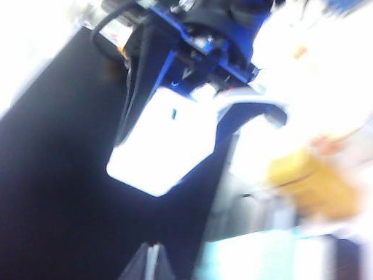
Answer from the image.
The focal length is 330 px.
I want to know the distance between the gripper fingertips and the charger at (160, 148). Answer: My estimate: 11.0 centimeters.
